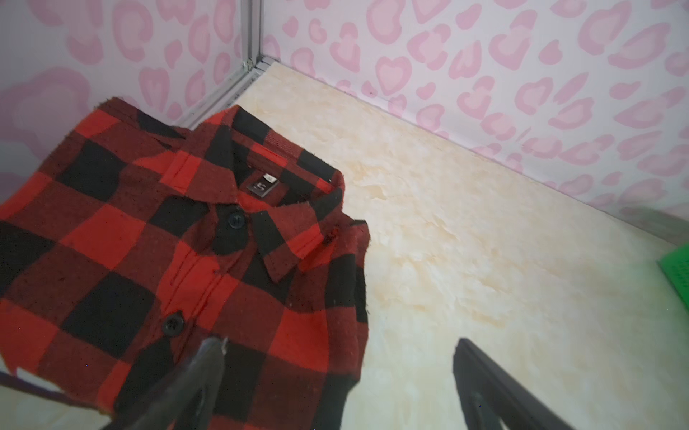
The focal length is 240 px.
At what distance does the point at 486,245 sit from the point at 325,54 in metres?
0.462

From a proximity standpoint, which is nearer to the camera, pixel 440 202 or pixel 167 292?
pixel 167 292

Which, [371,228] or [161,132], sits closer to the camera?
[161,132]

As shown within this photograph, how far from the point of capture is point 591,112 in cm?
45.9

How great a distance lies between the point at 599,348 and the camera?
336 mm

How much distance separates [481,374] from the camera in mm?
75

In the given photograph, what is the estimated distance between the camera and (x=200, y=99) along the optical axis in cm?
44.0

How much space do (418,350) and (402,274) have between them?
83 mm

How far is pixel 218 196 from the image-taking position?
203 mm

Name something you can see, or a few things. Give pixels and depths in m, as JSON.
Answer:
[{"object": "folded red-and-black flannel", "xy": [178, 261], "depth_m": 0.183}]

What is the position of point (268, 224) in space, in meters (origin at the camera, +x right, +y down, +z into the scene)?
(-0.056, 0.007, 0.197)

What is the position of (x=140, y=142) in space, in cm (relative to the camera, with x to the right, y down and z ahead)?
(-17.2, -6.0, 21.1)

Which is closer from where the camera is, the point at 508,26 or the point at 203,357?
the point at 203,357

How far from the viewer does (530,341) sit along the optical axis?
0.313 metres

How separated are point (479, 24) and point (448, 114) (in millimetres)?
151

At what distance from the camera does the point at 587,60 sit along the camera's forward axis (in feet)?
1.343

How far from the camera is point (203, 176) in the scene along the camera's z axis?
0.207m

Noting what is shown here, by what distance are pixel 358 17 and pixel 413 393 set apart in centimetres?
55.3
